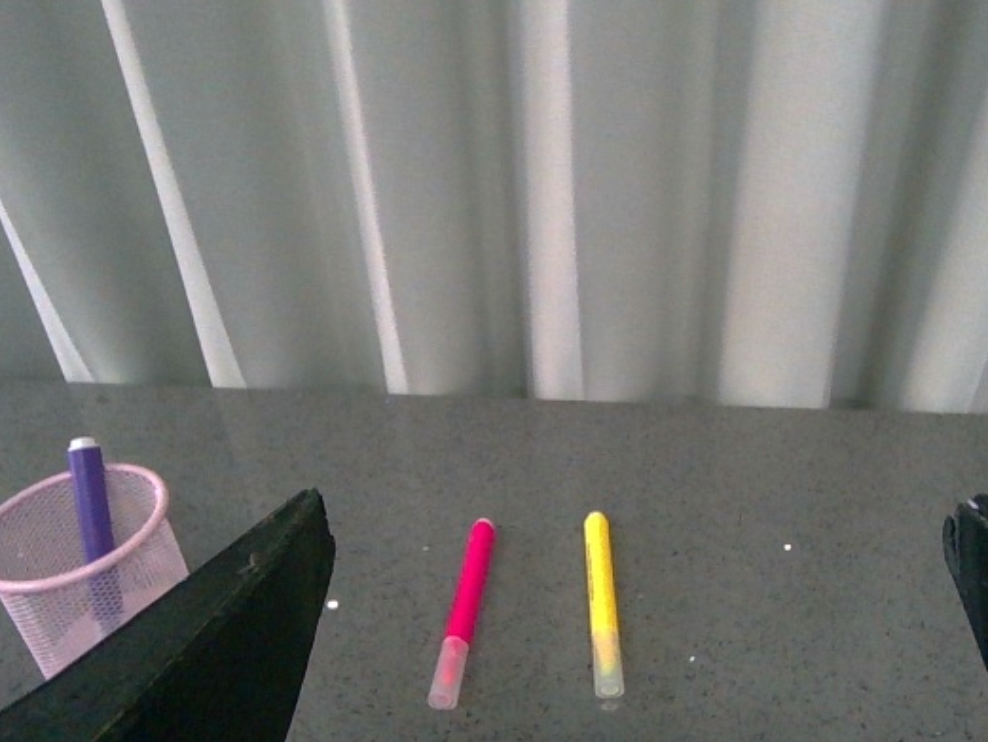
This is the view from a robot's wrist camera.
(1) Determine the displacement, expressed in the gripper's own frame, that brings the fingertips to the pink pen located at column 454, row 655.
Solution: 7 centimetres left, then 29 centimetres down, then 20 centimetres forward
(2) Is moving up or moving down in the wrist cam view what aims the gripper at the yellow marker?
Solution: down
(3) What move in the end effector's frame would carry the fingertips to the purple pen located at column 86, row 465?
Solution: 24 centimetres left, then 16 centimetres down, then 21 centimetres forward
